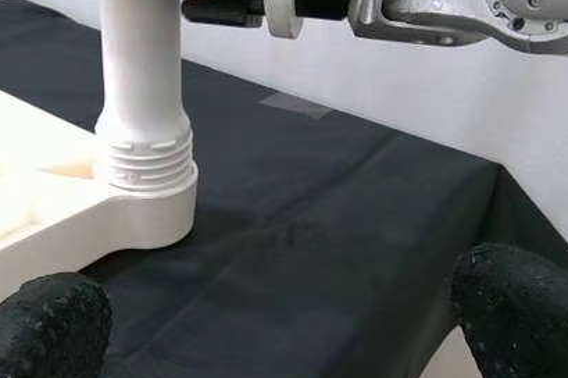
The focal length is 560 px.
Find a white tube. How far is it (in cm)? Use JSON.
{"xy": [145, 129], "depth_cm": 27.9}
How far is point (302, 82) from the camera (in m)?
0.519
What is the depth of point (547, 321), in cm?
7.6
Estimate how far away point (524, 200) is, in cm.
43.5
